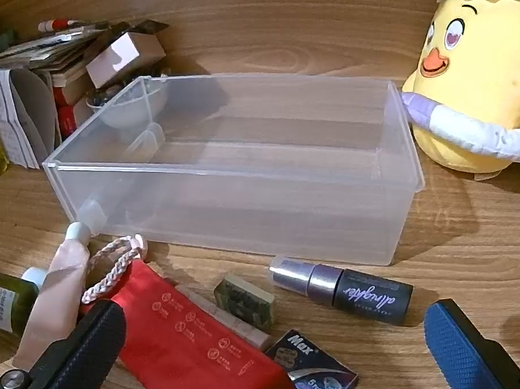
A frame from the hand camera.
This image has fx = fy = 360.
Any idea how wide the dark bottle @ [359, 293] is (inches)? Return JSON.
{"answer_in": 0.9}

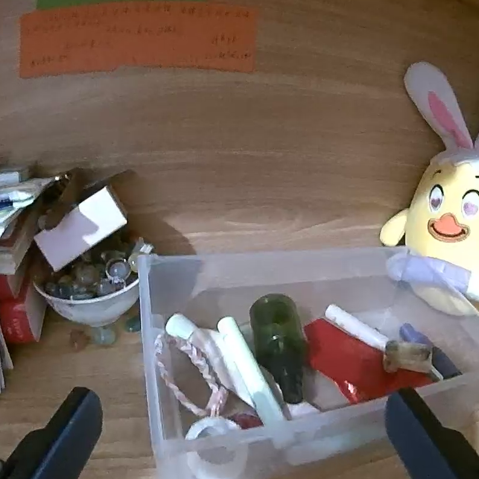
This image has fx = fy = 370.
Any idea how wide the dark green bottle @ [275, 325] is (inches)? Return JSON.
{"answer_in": 1.5}

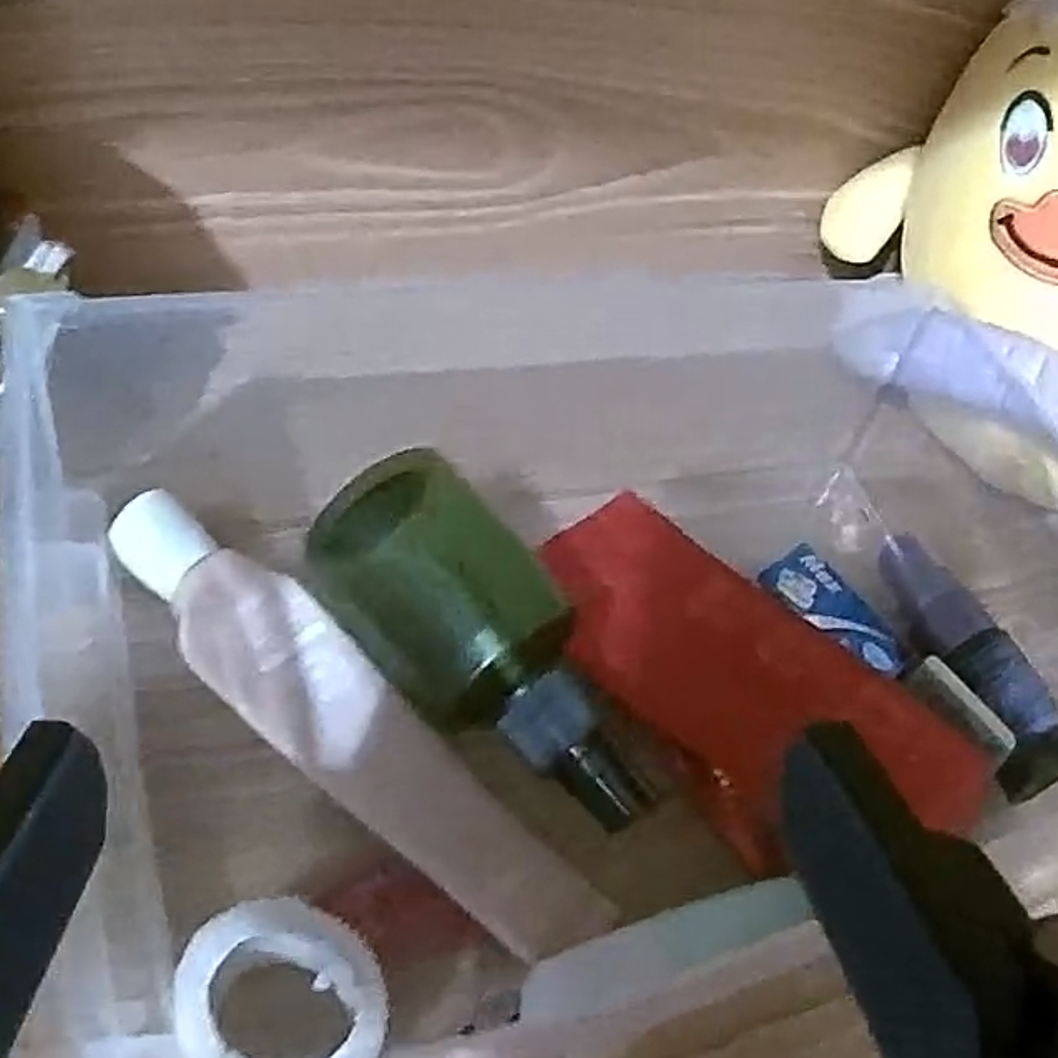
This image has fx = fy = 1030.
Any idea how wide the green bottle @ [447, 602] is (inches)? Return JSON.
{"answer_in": 1.5}

